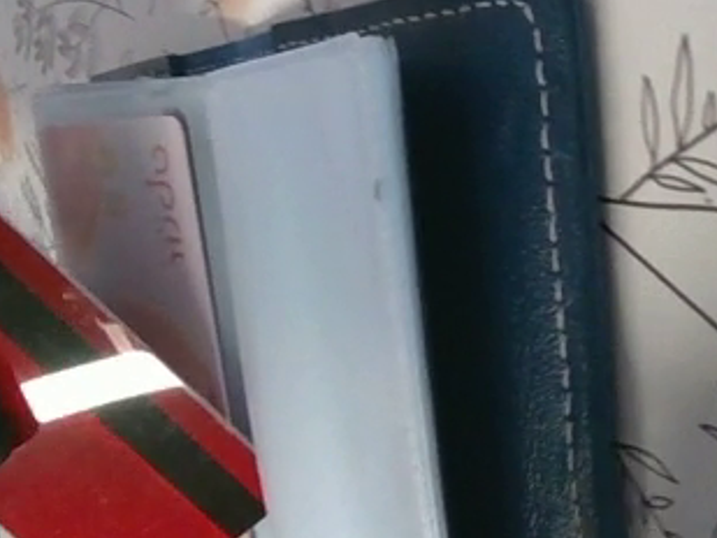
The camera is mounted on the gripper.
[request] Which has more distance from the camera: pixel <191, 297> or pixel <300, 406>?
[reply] pixel <191, 297>
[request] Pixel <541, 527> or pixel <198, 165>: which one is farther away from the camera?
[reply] pixel <198, 165>
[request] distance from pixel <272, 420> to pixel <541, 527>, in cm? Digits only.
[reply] 5.3
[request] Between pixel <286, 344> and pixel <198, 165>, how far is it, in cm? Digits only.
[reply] 3.2
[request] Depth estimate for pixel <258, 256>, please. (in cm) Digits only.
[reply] 14.0
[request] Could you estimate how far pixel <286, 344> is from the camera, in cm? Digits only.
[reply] 13.8
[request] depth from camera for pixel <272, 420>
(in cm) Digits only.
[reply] 14.8
